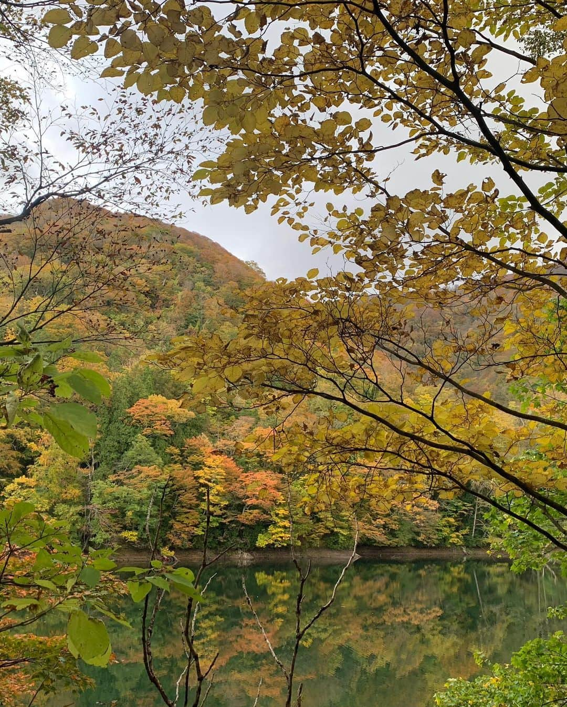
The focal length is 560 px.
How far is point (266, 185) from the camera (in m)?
0.96
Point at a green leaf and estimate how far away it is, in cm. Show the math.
Pixel: (87, 637)
Edges: (72, 613), (104, 664)
Span in the image = sqrt((104 - 72)^2 + (664 - 613)^2) = 60 px
Physical span ≈ 9.0 cm
Distance = focal length * physical span / span in the image = 560 * 9.0 / 60 = 84.0 cm
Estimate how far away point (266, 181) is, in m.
0.95
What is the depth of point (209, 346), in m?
0.99
